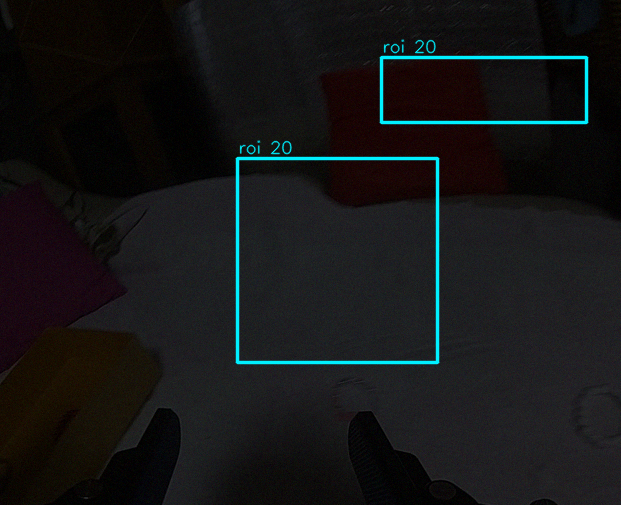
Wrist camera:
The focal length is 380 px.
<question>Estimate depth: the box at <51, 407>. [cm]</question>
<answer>36.1 centimeters</answer>
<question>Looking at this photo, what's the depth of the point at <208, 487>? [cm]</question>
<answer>25.0 centimeters</answer>
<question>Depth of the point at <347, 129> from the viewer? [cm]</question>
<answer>87.7 centimeters</answer>
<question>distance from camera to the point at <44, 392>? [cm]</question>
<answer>38.7 centimeters</answer>
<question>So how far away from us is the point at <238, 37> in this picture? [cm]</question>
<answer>93.7 centimeters</answer>
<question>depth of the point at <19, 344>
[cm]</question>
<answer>48.4 centimeters</answer>
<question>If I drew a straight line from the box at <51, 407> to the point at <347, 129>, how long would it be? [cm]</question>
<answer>82.2 centimeters</answer>
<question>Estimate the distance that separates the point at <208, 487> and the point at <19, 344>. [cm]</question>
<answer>47.8 centimeters</answer>
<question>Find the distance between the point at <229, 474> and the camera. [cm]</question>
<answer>25.9 centimeters</answer>
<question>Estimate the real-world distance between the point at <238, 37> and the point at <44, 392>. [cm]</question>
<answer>99.0 centimeters</answer>
